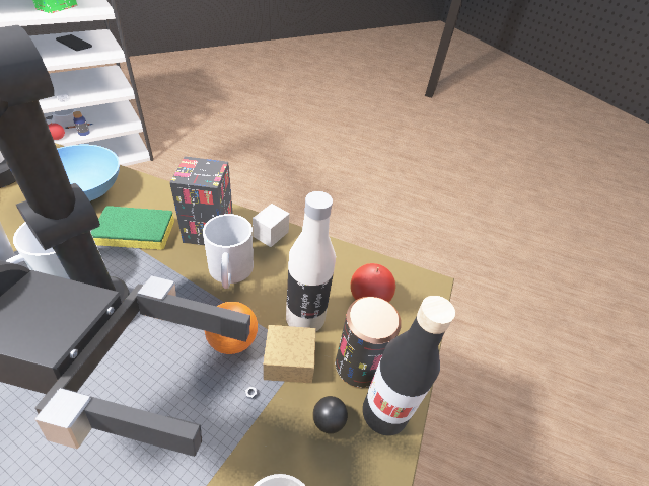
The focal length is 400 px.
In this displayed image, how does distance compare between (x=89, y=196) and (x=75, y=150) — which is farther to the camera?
(x=75, y=150)

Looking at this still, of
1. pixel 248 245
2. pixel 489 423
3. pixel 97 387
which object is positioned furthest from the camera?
pixel 489 423

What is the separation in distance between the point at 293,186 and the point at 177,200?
1238mm

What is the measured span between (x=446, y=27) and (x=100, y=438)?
8.420ft

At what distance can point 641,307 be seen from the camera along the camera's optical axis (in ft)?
5.065

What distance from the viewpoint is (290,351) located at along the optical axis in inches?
20.59

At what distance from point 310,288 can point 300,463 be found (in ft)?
0.673

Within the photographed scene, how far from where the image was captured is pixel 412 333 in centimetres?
38.4

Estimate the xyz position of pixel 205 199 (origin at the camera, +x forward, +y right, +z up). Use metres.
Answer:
(0.622, -0.183, 0.066)

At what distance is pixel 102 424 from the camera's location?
21.5 cm

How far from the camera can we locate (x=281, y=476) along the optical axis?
1.247ft

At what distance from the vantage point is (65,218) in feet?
1.444

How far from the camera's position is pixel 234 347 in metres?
0.526

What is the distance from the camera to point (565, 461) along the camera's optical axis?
111.9cm

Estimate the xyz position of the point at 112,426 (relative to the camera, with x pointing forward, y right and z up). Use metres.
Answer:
(0.214, -0.112, -0.097)

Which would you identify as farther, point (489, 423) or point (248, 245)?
point (489, 423)

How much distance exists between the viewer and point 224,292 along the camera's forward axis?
0.633 meters

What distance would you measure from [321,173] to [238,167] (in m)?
0.394

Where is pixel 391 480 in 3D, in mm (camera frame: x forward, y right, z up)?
(470, 78, -276)

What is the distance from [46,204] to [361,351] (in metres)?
0.375

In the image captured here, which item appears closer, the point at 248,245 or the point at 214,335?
the point at 214,335

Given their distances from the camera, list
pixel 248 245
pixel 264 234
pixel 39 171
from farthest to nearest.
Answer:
1. pixel 264 234
2. pixel 248 245
3. pixel 39 171

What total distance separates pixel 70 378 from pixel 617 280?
192.9cm
